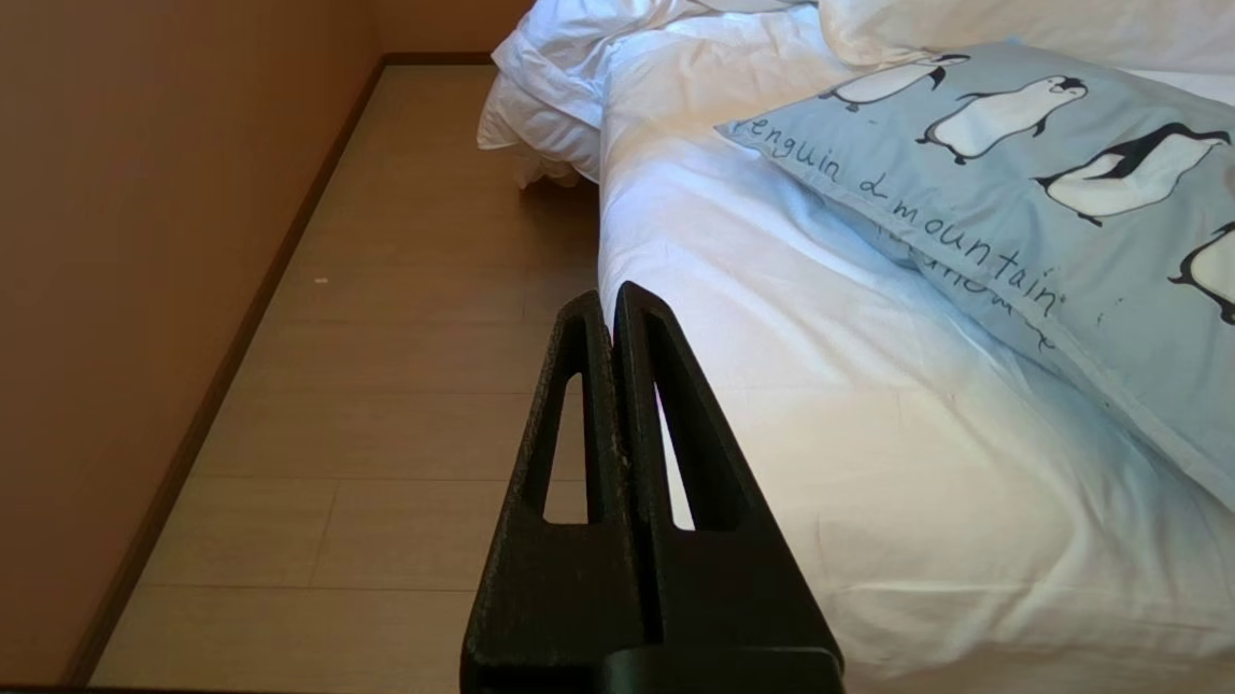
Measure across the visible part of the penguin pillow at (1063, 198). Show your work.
True span ~ 23.5 cm
Endpoints: (975, 321), (1149, 81)
Apparent span = sqrt((1149 - 975)**2 + (321 - 81)**2) = 296 px
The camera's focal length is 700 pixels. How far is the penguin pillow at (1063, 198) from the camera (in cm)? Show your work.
Depth = focal length * true span / apparent span = 700 * 23.5 / 296 = 55.6 cm
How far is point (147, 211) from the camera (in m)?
1.143
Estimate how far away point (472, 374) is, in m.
1.402
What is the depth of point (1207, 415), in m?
0.406
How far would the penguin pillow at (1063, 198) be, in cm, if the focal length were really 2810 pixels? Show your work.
Depth = focal length * true span / apparent span = 2810 * 23.5 / 296 = 223.1 cm
